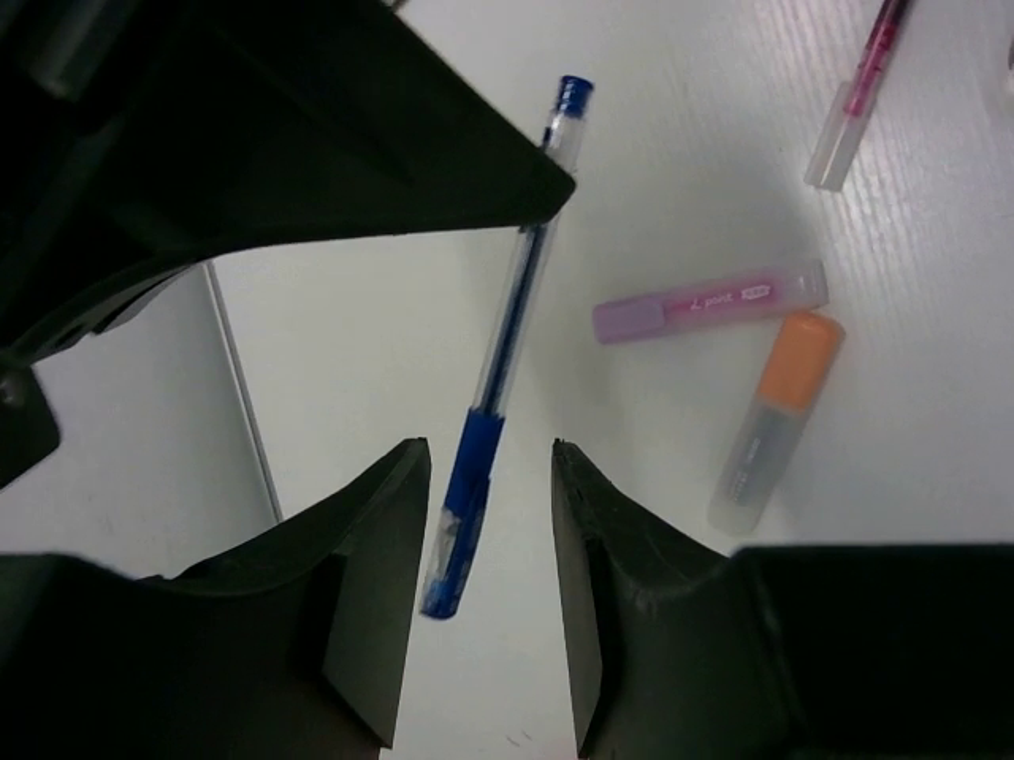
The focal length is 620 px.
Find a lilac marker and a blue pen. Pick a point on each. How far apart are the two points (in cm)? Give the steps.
Lilac marker: pixel (772, 292), depth ≈ 28.6 cm
Blue pen: pixel (463, 513), depth ≈ 16.6 cm
Gap in the image plane ≈ 15.4 cm
Depth gap = 28.6 - 16.6 = 12.0 cm
Distance = √(gap in the image plane² + depth gap²) = √(15.4² + 12.0²) = 19.5 cm
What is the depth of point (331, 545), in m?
0.085
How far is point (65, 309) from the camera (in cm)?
11.8
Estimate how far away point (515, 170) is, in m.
0.135
